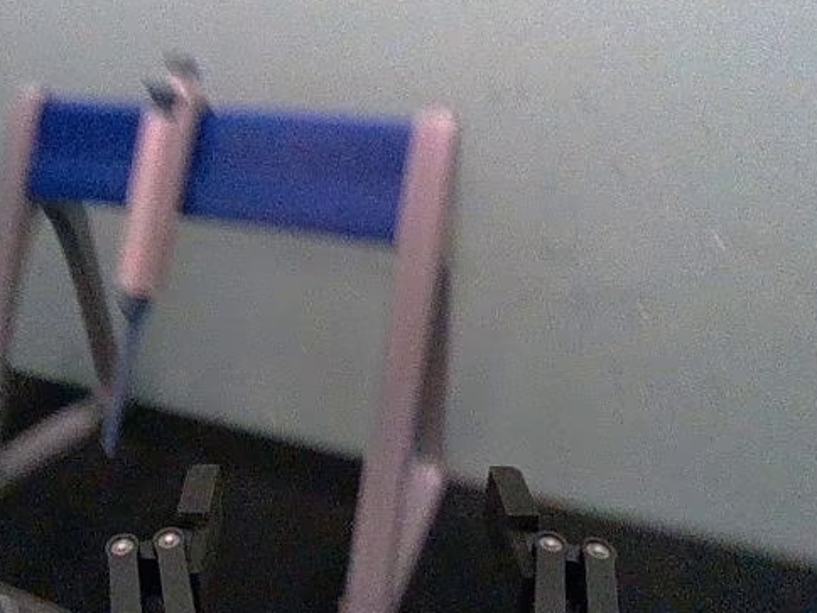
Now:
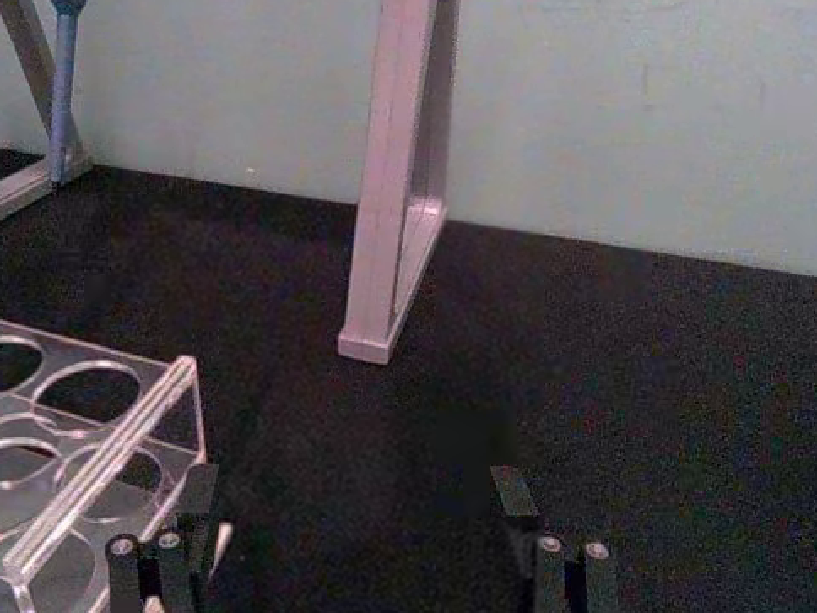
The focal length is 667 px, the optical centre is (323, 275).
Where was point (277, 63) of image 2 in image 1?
[301, 332]
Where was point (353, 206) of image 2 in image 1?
[359, 464]
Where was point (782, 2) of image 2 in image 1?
[719, 319]
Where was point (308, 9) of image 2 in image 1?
[328, 293]
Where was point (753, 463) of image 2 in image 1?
out of view
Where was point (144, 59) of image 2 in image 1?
[188, 320]
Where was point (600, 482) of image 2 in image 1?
out of view
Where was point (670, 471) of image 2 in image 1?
out of view
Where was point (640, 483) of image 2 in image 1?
out of view
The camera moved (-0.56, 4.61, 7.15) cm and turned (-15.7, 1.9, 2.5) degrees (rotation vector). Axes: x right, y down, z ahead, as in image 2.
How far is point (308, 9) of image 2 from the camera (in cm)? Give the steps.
Same point in image 1: (328, 293)
Lens distortion: small
Corrected for the turn = (328, 293) rotated by (15.7, -1.9, -2.5) degrees = (302, 107)
Parallax in y = 107 - 9 = 98 px
Pixels from centre = 107 - 275 = -168 px
Depth = (focal length * move down - pixels from centre * move ahead) / parallax = (667 * 4.61 - (-168) * 7.15) / 98 = (3074.87 - (-1201.2)) / 98 = 4276.07 / 98 = 43.6 cm
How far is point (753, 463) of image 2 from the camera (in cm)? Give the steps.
Same point in image 1: out of view, so can't triangulate
Estimated depth: about 27.0 cm
